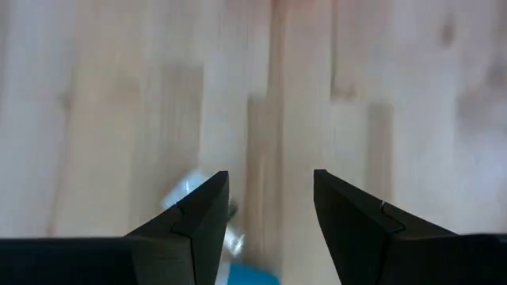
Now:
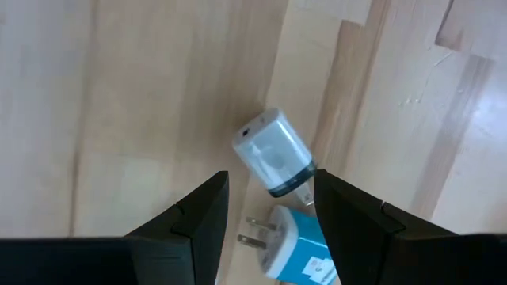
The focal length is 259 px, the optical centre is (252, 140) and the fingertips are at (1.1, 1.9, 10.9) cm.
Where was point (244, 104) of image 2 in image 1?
[180, 169]
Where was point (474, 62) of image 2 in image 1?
[375, 110]
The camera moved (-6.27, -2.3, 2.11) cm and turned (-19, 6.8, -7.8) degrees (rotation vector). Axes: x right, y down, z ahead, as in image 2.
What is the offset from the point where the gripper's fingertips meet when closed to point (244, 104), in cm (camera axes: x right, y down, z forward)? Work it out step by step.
In image 1: (180, 169)
Lens distortion: small
Without the rotation = (180, 169) rotated by (19, -6.8, 7.8) degrees = (146, 68)
Parallax in x = 146 - 244 = -98 px
Pixels from centre = 146 - 252 = -106 px
Depth = (focal length · move right - pixels from centre · move ahead) / parallax = (259 · (-6.27) - (-106) · 2.11) / (-98) = (-1623.93 - (-223.66)) / (-98) = -1400.27 / (-98) = 14.3 cm
Right of the camera = (x - centre x) · depth / focal length = (244 - 252) · 14.3 / 259 = -0.4 cm
Down from the camera = (y - centre y) · depth / focal length = (104 - 140) · 14.3 / 259 = -2.0 cm
From the fingertips = (right, down, depth) - fingertips = (-0.4, -2.0, 14.3) - (1.1, 1.9, 10.9) = (-1.5, -3.9, 3.4) cm
Between the fingers? no
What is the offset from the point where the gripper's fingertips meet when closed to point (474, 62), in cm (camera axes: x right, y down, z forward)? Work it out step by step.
In image 1: (375, 110)
Lens distortion: small
Without the rotation = (375, 110) rotated by (19, -6.8, 7.8) degrees = (357, 37)
Parallax in x = 357 - 474 = -117 px
Pixels from centre = 357 - 252 = 105 px
Depth = (focal length · move right - pixels from centre · move ahead) / parallax = (259 · (-6.27) - 105 · 2.11) / (-117) = (-1623.93 - 221.55) / (-117) = -1845.48 / (-117) = 15.8 cm
Right of the camera ≈ 13.8 cm
Down from the camera ≈ -4.7 cm
From the fingertips = (right, down, depth) - fingertips = (13.8, -4.7, 15.8) - (1.1, 1.9, 10.9) = (12.7, -6.6, 4.9) cm
Between the fingers? no
